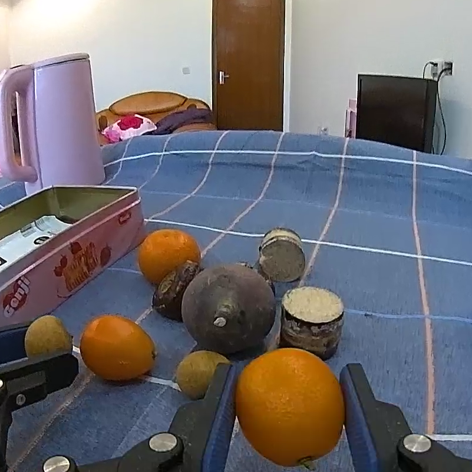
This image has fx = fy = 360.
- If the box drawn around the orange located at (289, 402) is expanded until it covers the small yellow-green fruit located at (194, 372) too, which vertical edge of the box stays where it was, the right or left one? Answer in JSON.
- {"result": "right"}
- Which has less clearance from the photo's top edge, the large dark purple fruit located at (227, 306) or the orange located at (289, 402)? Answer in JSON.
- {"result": "the large dark purple fruit"}
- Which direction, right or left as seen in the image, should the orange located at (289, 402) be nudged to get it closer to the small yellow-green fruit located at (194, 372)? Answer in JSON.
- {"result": "left"}
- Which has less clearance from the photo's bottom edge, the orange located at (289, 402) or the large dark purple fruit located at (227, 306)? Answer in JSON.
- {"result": "the orange"}
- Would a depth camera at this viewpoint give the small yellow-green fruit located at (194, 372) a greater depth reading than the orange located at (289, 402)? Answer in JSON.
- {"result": "yes"}
